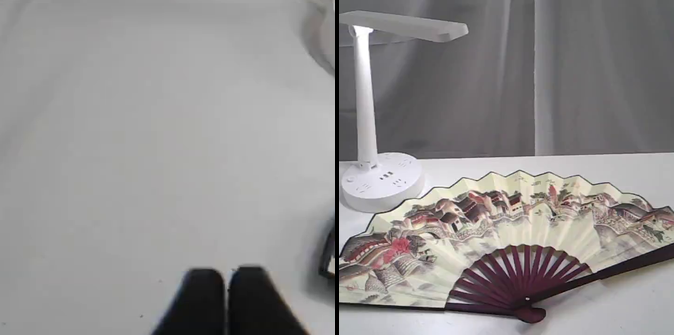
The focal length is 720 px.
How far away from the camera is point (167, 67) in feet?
1.568

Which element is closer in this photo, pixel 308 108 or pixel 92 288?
pixel 92 288

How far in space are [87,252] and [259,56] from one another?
0.231m

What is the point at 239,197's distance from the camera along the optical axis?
0.395m

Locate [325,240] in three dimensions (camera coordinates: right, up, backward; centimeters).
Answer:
(8.4, -3.9, -38.1)

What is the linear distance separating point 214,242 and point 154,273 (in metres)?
0.040

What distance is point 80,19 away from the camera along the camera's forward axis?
0.502 metres

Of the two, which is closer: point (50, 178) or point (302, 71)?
point (50, 178)

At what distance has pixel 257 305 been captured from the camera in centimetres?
10.1

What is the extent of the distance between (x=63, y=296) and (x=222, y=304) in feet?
0.756

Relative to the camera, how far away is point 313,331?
334 millimetres

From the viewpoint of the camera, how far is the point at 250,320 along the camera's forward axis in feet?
0.313

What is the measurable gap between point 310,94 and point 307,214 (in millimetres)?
124

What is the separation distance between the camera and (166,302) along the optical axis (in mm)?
331

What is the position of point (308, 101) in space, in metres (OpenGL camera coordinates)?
(0.096, 0.045, -0.482)

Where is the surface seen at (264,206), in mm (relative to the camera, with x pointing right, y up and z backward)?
(53, -21, -393)

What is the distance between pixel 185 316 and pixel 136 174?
295 millimetres

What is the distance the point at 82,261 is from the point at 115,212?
0.037 meters

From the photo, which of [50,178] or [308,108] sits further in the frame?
[308,108]

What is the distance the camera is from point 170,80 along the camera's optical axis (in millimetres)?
467

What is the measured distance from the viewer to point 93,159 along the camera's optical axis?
0.395 m
